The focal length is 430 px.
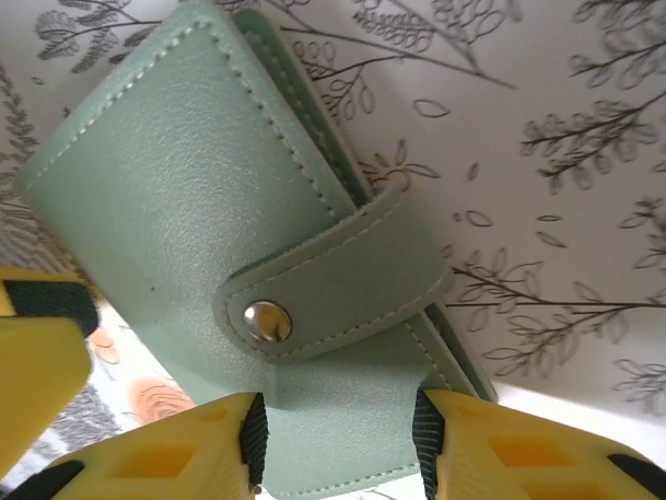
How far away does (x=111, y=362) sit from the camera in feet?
0.506

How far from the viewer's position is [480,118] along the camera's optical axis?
7.7cm

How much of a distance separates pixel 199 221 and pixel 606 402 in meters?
0.095

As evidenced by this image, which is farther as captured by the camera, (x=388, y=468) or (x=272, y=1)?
(x=388, y=468)

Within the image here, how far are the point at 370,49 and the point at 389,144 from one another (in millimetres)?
18

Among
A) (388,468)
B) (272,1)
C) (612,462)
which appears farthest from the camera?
(388,468)

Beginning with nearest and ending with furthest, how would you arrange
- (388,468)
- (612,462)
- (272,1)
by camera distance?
(612,462) < (272,1) < (388,468)

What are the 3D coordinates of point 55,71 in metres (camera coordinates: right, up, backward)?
(-0.070, 0.045, -0.107)

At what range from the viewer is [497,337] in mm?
95

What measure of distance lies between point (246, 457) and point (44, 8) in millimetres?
111

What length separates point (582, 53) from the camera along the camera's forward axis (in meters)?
0.068

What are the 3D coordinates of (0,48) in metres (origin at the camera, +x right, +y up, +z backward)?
(-0.087, 0.052, -0.110)

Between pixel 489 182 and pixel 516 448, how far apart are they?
0.155 feet

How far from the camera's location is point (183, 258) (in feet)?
0.301

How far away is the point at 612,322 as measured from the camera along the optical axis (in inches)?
3.31

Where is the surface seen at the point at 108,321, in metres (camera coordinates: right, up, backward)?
(-0.076, -0.024, -0.144)

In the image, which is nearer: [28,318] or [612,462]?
[612,462]

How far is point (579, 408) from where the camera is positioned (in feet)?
0.312

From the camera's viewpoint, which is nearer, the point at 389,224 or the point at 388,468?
the point at 389,224

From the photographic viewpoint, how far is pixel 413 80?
0.078 metres

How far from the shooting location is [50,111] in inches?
4.46

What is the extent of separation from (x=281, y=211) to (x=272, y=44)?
32mm

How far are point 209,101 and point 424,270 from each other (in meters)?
0.050
